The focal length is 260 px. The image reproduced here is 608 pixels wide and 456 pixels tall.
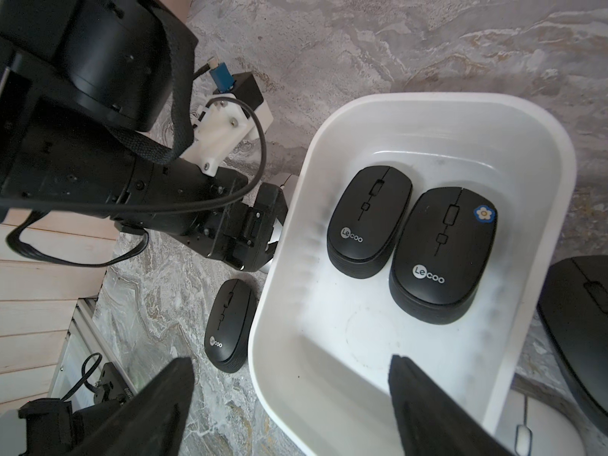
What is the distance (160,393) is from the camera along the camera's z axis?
73 mm

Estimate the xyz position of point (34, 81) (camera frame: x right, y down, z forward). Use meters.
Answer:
(-0.112, -0.057, 0.100)

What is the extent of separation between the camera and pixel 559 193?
0.450ft

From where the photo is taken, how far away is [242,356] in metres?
0.281

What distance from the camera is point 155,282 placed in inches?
16.45

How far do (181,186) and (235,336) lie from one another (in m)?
0.174

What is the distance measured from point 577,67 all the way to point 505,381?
21.3 cm

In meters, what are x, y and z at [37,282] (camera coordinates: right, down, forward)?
(-0.527, 0.102, 0.479)

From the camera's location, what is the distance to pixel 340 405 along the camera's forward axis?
0.218m

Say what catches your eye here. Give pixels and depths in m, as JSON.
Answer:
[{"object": "storage box", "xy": [558, 157], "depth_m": 0.141}]

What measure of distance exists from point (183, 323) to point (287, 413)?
9.04 inches

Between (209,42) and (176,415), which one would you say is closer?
(176,415)

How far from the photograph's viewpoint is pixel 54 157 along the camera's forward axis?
116 millimetres

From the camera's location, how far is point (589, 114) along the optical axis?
0.186 m

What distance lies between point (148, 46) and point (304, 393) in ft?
0.835

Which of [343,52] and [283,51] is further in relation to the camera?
[283,51]

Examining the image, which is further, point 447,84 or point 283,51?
point 283,51

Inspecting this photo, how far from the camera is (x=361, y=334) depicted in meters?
0.234
